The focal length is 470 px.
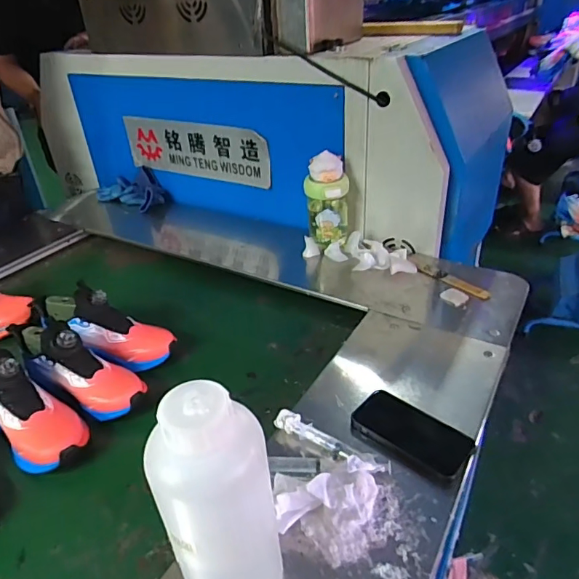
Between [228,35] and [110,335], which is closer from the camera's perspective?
[110,335]

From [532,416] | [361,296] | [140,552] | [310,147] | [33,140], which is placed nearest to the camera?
[140,552]

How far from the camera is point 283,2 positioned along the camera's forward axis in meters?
0.917

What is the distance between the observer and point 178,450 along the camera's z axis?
0.329 meters

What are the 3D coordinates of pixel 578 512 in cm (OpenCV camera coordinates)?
(76.9, 59.3, 125.4)

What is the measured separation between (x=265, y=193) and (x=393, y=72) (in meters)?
0.428

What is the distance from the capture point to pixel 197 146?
3.899 ft

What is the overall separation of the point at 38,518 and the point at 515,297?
821 millimetres

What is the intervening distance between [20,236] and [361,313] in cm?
100.9

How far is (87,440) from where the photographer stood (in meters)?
0.664

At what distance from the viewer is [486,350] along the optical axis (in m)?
0.741

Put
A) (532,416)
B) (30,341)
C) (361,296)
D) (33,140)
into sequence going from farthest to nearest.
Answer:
(33,140)
(532,416)
(361,296)
(30,341)

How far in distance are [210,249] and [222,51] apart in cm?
52.2

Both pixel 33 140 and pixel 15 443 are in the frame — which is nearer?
pixel 15 443

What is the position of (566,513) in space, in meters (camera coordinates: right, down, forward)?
(0.742, 0.600, 1.259)

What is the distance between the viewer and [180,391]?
1.149ft

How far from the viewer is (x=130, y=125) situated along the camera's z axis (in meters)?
1.268

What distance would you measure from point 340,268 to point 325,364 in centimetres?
32.4

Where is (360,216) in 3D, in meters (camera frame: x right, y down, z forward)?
(0.156, -0.160, 1.034)

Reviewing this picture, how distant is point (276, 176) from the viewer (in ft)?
3.726

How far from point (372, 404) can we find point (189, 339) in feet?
1.340

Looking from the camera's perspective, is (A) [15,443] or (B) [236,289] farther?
(B) [236,289]

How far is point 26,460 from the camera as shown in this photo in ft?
2.036
